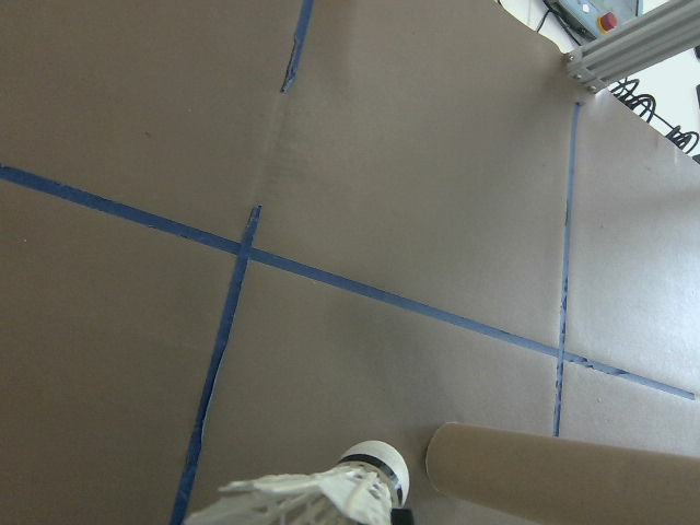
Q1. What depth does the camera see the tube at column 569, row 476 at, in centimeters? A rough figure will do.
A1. 34 cm.

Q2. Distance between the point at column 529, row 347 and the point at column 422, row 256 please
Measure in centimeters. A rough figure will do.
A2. 17 cm.

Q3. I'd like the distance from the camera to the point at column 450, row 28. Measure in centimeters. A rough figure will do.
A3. 58 cm.

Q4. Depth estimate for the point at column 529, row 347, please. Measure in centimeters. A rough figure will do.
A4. 57 cm.

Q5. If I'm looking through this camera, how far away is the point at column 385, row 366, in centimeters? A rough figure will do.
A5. 46 cm.

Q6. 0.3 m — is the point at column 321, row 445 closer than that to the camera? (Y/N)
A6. N.

